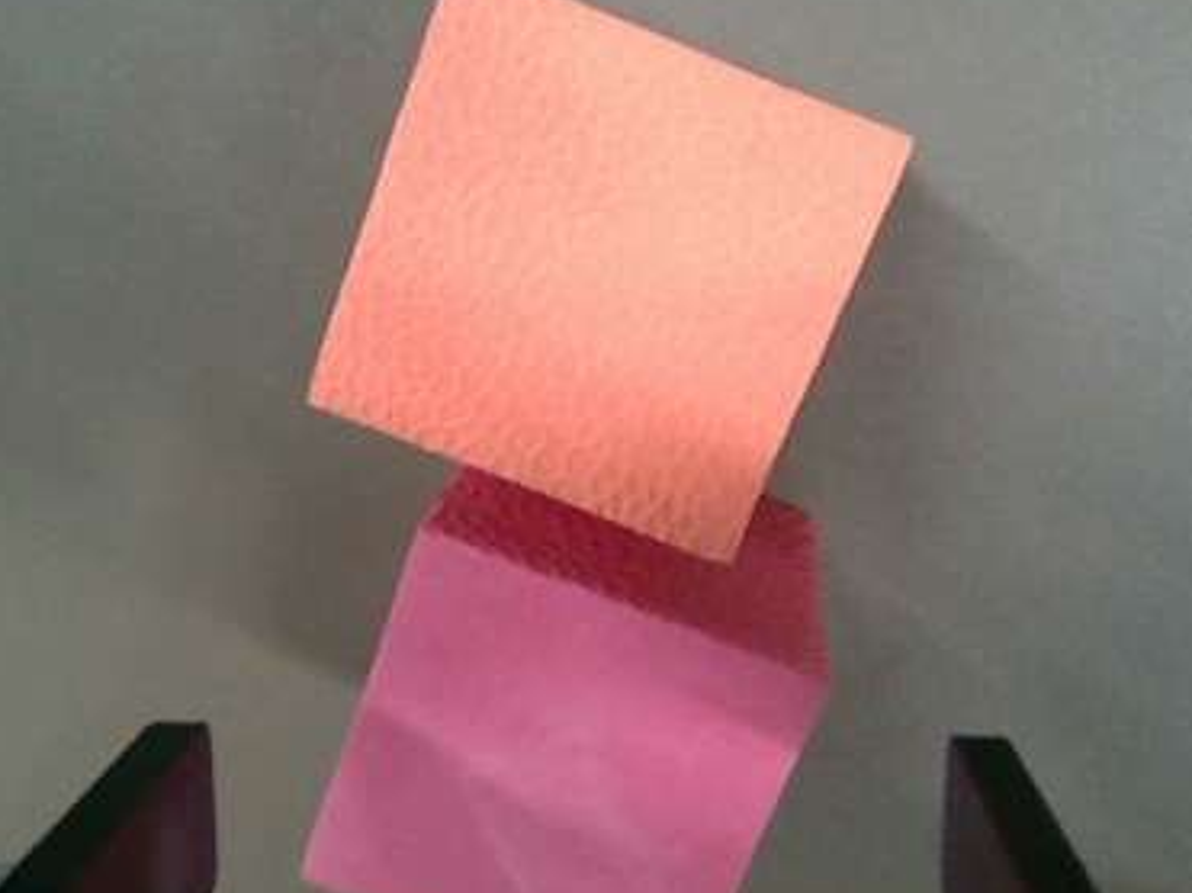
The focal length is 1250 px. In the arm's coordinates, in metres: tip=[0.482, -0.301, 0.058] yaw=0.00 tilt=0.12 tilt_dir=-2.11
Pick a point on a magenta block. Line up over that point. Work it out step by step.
Magenta block: at (570, 778)
Spot straight below the gripper: (587, 766)
Offset right in the picture ≈ -0.002 m
Offset up in the picture ≈ -0.002 m
Picture right, in the arm's axes = (cos(yaw), sin(yaw)) = (cos(0.00), sin(0.00)) = (1.000, 0.000)
Picture up, in the arm's axes = (-sin(yaw), cos(yaw)) = (0.000, 1.000)
Move = offset right × picture right + offset up × picture up = -0.002 × (1.000, 0.000) + (-0.002) × (0.000, 1.000) = (-0.002, -0.002) m
Target = tip + move = (0.482, -0.301) + (-0.002, -0.002) = (0.480, -0.303) m
Length of the move = √((-0.002)² + (-0.002)²) = 0.003 m
Lined up before moving (within 0.02 m)? 0.003 < 0.02, so yes
